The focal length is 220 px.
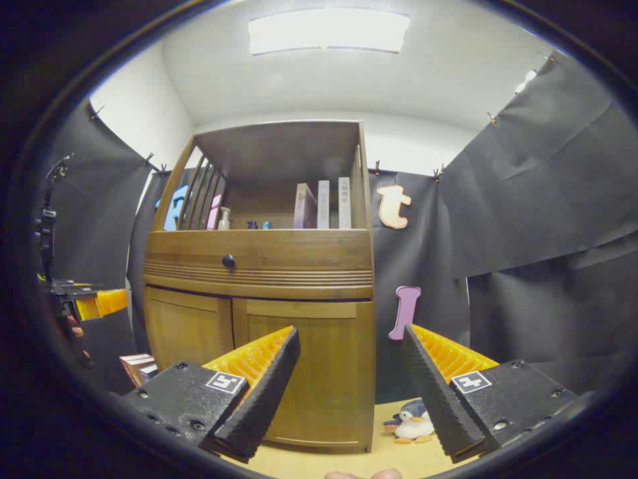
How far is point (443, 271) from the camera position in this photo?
950mm

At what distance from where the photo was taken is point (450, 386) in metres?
0.06

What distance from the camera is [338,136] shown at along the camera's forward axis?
0.66 metres

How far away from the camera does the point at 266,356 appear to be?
0.335 ft

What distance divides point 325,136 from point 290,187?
13.19 inches

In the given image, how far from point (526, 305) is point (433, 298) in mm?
512

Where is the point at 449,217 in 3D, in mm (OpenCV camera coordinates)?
(720, -143, 1022)

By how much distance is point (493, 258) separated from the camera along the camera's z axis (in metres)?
0.63

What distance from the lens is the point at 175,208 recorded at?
3.131 ft

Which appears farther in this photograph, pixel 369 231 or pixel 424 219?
pixel 424 219

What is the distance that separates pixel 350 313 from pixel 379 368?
0.75 meters

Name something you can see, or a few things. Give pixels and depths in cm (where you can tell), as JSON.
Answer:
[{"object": "penguin toy", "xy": [413, 420]}, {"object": "cabinet", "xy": [262, 265], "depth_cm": 40.4}, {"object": "open shelf", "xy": [278, 202], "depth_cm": 90.6}]

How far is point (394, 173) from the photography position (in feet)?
4.00

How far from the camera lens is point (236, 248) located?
1.373ft

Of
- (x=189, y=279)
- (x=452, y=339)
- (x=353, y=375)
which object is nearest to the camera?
(x=353, y=375)

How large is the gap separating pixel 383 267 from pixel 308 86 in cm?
192.9

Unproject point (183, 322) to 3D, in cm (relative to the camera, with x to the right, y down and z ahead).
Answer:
(-30.6, 19.9, 36.5)

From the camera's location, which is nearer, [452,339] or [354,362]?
[354,362]
